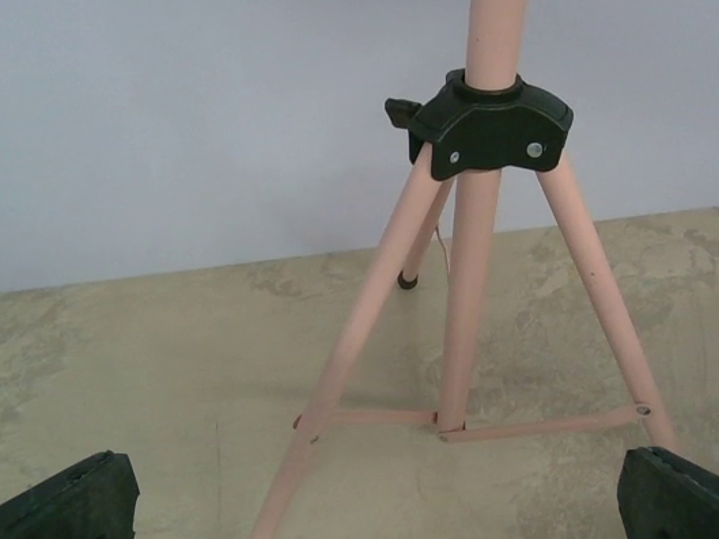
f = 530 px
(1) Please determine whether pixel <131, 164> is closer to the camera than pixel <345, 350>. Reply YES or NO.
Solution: NO
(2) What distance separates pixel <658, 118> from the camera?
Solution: 20.2 in
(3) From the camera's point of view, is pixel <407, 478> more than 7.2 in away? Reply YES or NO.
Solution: YES
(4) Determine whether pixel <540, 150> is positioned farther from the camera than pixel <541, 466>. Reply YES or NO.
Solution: NO
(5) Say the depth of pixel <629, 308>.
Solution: 19.4 in
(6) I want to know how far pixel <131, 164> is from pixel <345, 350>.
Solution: 13.2 in
